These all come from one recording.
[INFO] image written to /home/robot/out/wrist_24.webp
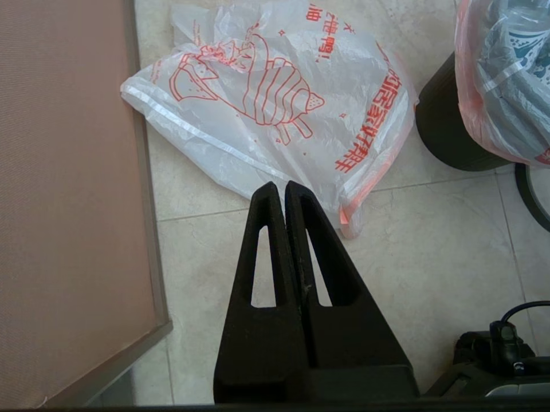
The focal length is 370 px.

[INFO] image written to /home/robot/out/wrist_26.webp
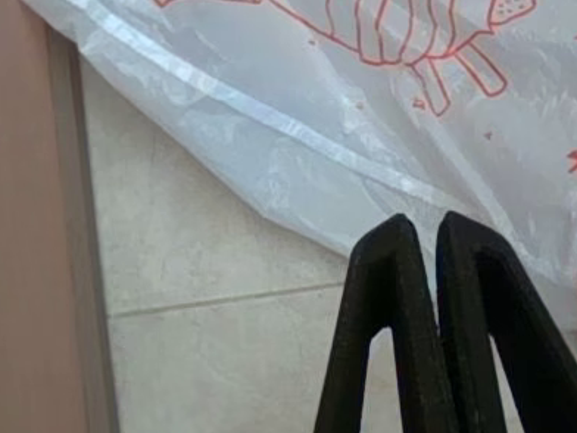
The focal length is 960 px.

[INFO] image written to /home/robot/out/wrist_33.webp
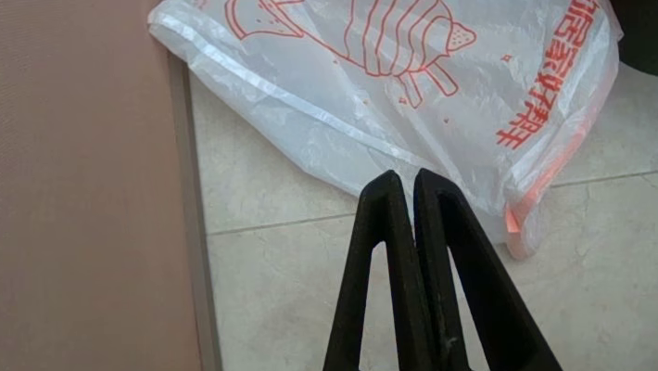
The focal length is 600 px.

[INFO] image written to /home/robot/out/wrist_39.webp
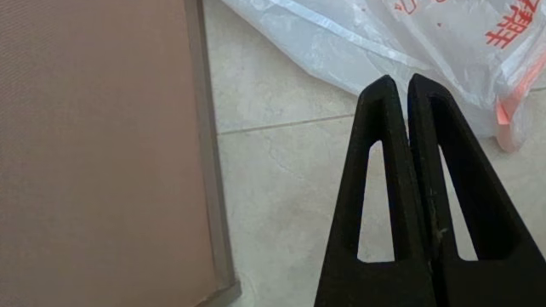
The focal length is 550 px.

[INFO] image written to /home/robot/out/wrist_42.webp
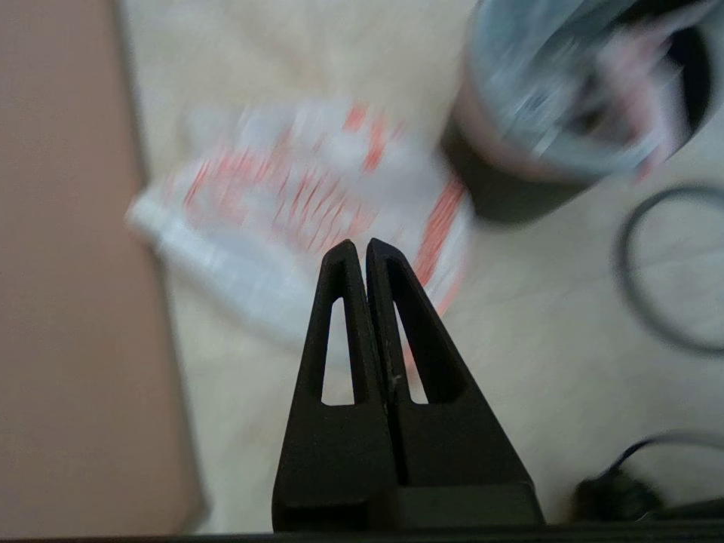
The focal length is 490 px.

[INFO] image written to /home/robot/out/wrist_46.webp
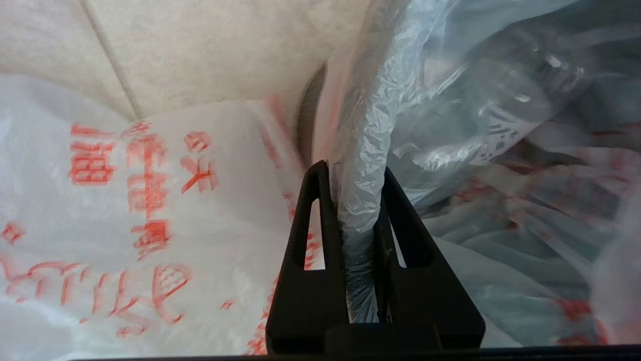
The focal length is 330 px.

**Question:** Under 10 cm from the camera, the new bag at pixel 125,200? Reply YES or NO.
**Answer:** NO

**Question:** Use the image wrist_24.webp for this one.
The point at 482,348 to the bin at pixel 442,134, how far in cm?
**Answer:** 33.0 cm

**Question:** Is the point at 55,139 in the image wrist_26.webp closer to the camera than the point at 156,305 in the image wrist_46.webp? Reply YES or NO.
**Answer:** NO

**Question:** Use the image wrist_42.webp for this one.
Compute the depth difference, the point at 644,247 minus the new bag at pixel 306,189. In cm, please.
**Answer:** 13.4 cm

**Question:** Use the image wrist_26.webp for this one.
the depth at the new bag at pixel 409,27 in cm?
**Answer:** 63.3 cm

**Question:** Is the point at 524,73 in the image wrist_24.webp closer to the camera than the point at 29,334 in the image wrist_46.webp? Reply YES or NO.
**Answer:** NO

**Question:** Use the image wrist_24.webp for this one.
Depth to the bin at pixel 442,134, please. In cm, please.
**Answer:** 63.1 cm

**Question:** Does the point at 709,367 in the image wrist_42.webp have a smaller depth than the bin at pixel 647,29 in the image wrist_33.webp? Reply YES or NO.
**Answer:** NO

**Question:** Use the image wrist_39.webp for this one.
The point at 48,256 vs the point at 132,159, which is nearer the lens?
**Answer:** The point at 48,256

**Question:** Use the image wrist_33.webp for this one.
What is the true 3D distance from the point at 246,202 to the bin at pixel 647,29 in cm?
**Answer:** 45.0 cm

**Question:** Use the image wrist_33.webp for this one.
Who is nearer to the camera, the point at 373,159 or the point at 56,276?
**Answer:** The point at 56,276

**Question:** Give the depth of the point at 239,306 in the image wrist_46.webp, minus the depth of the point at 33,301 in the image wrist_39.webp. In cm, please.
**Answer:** -4.8 cm

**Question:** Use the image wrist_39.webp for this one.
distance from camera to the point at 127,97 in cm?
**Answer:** 47.4 cm

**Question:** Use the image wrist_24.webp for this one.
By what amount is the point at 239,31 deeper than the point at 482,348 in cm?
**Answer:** 8.2 cm

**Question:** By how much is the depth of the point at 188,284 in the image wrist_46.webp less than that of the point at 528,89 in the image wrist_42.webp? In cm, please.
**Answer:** 21.8 cm

